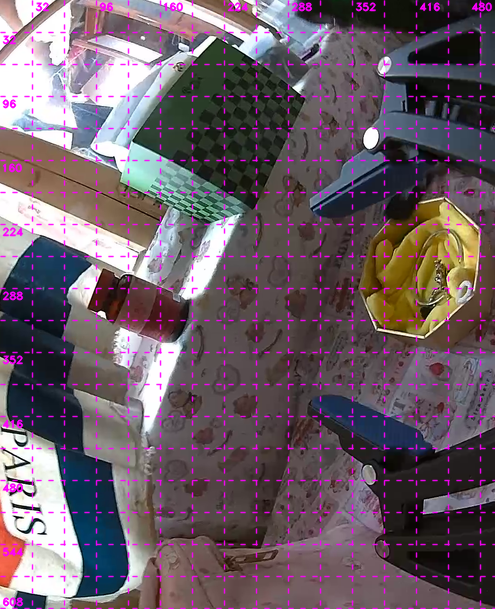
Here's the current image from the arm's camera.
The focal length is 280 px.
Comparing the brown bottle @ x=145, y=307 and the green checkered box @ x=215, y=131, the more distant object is the brown bottle.
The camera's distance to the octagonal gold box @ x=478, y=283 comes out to 5.6 in.
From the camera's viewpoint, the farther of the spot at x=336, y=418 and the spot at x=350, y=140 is the spot at x=350, y=140.
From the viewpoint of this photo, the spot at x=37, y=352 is 6.4 in away.
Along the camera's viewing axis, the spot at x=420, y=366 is 7.9 in out.
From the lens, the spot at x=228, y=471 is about 12.3 in away.
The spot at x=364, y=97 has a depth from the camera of 13.8 in.
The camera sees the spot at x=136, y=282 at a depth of 10.9 in.
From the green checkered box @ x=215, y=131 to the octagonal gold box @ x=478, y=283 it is 9.9 in.
